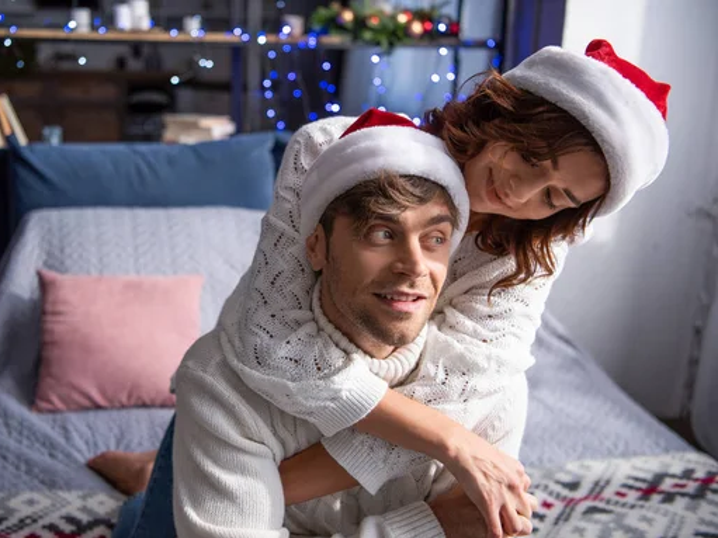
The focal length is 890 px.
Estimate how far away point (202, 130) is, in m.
3.014
